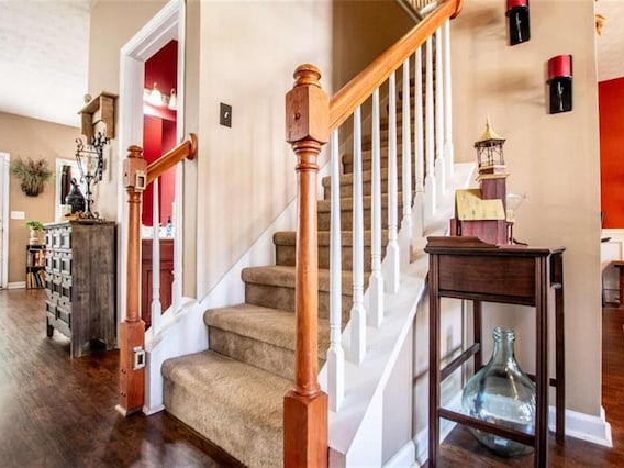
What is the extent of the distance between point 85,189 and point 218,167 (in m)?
1.93

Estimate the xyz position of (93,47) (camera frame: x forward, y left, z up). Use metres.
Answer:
(3.27, 2.04, 1.74)

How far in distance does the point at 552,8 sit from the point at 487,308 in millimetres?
1506

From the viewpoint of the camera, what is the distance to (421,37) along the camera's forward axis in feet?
4.79

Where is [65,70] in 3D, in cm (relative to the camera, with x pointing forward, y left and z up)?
(474, 334, 221)

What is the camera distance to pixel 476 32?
1912mm

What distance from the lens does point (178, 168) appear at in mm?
1960

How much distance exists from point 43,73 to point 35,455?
5.29m

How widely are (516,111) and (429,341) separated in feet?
4.14

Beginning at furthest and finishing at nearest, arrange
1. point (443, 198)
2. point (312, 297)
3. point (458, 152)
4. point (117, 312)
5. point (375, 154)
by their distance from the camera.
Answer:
point (117, 312) → point (458, 152) → point (443, 198) → point (375, 154) → point (312, 297)

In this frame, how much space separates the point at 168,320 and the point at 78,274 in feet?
4.13

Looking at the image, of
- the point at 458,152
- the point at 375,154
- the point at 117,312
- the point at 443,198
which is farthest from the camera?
the point at 117,312

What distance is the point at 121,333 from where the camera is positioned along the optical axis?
1.66 m

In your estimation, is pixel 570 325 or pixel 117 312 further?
pixel 117 312

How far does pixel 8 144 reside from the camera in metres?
6.01

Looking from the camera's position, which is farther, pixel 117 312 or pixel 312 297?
pixel 117 312

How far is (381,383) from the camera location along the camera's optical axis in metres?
1.07

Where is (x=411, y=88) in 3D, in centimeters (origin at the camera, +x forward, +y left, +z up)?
(302, -86, 125)

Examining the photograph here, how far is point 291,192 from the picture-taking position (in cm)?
241

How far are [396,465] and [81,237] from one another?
2543mm

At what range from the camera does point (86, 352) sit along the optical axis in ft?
8.54

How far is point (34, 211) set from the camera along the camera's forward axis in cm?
619

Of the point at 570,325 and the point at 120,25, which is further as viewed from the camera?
the point at 120,25
